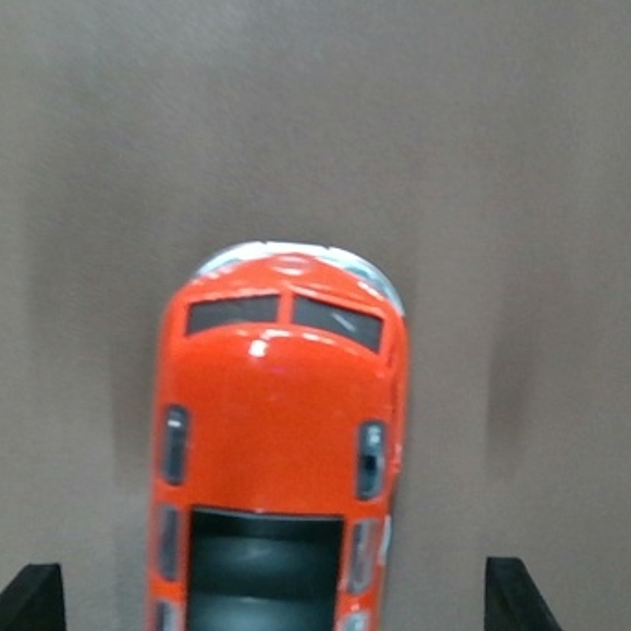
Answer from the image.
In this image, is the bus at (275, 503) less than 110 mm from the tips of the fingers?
yes
